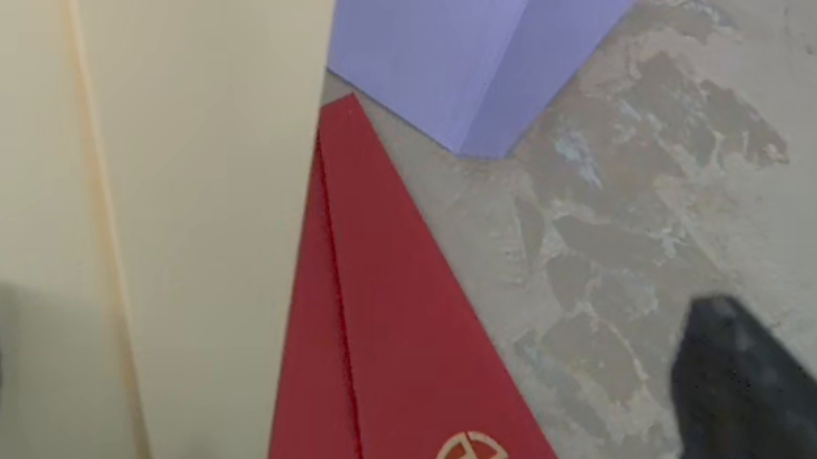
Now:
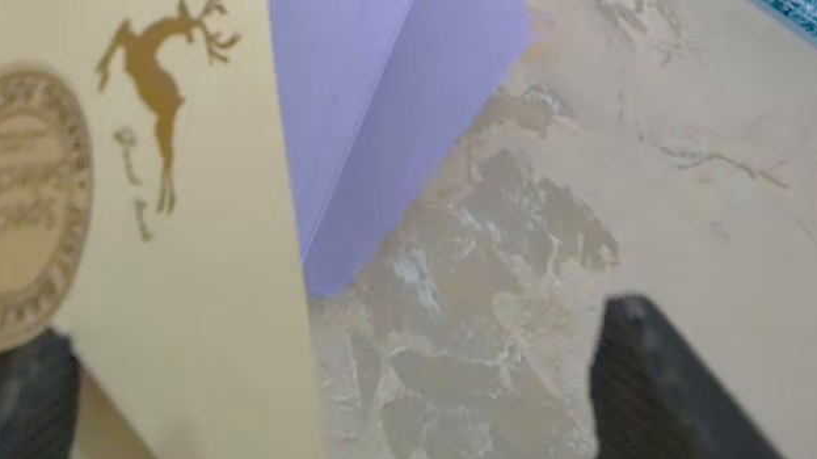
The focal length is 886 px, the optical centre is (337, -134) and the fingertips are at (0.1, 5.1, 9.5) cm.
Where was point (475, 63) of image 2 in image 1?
out of view
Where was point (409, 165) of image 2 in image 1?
[563, 52]
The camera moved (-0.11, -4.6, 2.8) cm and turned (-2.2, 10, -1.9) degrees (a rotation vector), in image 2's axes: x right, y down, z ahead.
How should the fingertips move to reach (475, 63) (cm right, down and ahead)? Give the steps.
Match in image 1: out of view, so can't triangulate
Depth ≈ 34.6 cm
Right of the camera ≈ 5.4 cm
Down from the camera ≈ 7.2 cm
Offset = (right, down, depth) − fingertips = (5.4, 7.2, 34.6) − (0.1, 5.1, 9.5) = (5.3, 2.1, 25.1) cm
Between the fingers? no
